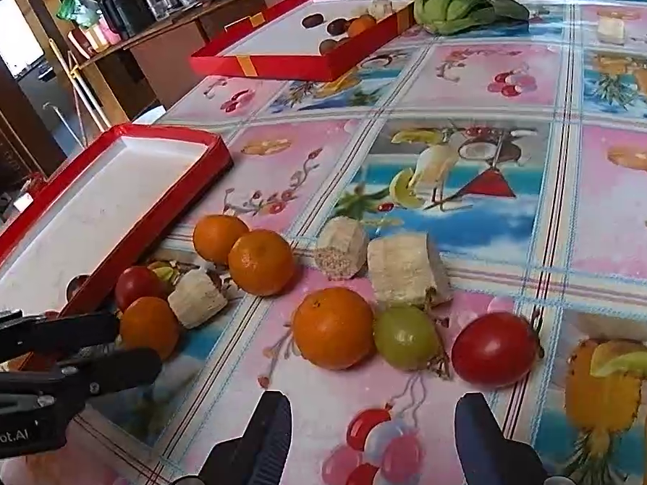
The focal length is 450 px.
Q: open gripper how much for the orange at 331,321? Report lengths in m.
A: 0.035 metres.
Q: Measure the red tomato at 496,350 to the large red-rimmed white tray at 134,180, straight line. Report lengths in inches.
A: 14.5 inches.
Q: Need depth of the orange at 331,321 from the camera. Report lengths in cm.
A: 18.1 centimetres.
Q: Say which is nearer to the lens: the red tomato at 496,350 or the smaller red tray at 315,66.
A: The red tomato.
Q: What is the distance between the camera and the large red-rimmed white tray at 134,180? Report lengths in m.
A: 0.374 metres.
